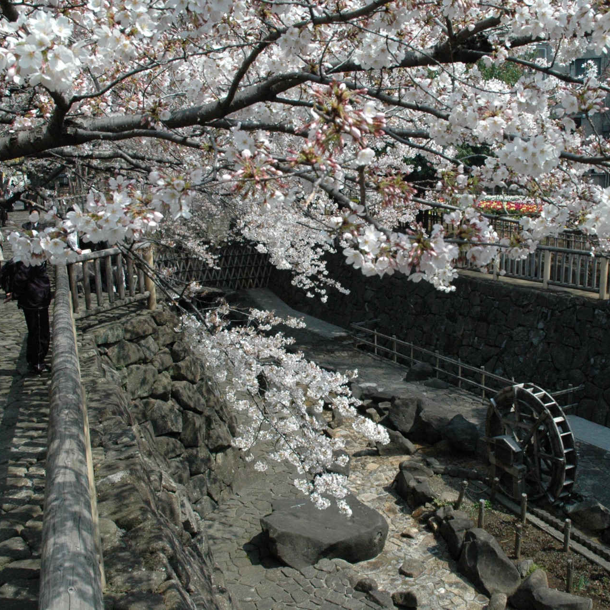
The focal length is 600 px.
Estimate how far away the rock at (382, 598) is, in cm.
680.5
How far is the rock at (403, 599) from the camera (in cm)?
684.8
